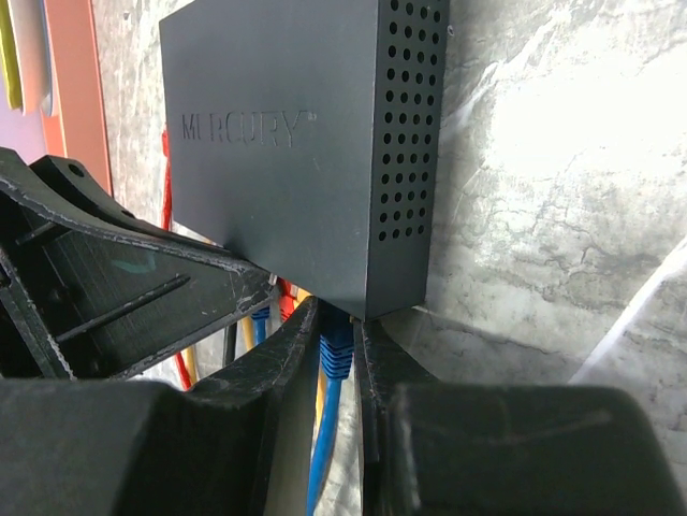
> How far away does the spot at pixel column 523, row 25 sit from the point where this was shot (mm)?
~95 millimeters
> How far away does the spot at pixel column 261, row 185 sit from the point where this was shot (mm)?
~147 millimeters
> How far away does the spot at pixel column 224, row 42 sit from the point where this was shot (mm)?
~149 millimeters
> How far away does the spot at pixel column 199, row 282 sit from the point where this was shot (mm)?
~158 millimeters
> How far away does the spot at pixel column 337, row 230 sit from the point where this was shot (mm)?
~117 millimeters
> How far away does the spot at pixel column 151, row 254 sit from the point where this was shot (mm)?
~157 millimeters
